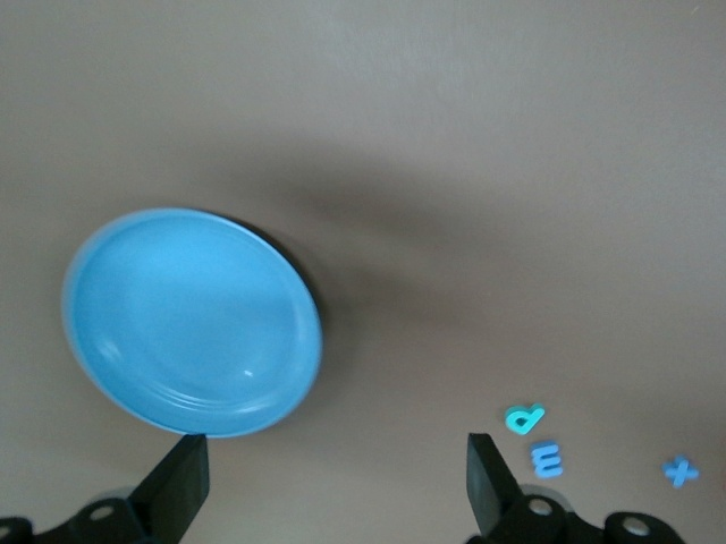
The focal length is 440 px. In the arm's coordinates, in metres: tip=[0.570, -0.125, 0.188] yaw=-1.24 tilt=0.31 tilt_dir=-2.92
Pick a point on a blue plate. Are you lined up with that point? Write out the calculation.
Blue plate: pixel (193, 322)
Where the gripper would land: (360, 259)
Gap right in the picture: about -0.140 m
Gap up in the picture: about -0.051 m
Picture right, in the arm's axes = (cos(yaw), sin(yaw)) = (cos(-1.24), sin(-1.24)) = (0.325, -0.946)
Picture up, in the arm's axes = (-sin(yaw), cos(yaw)) = (0.946, 0.325)
Move = gap right * picture right + gap up * picture up = -0.140 * (0.325, -0.946) + (-0.051) * (0.946, 0.325) = (-0.094, 0.116) m
Goal = tip + move = (0.570, -0.125) + (-0.094, 0.116) = (0.476, -0.009) m
Distance to move = sqrt((-0.094)^2 + 0.116^2) = 0.149 m
Lined up (within 0.02 m)? 0.149 >= 0.02, so no
